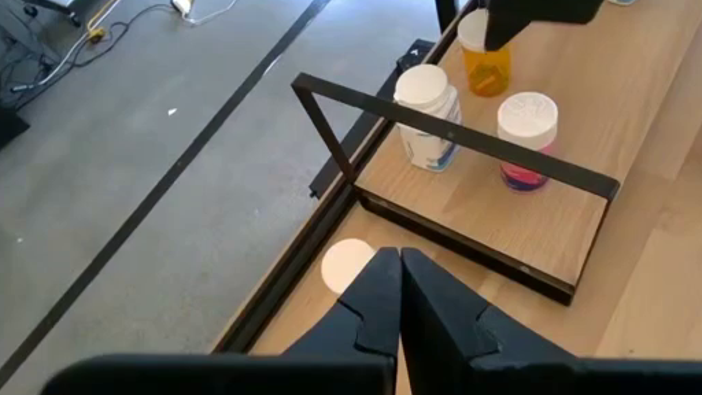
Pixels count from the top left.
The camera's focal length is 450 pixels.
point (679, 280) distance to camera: 33 cm
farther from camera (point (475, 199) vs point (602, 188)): point (475, 199)
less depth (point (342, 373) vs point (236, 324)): point (342, 373)
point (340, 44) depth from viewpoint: 179 cm
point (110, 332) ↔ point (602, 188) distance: 158 cm
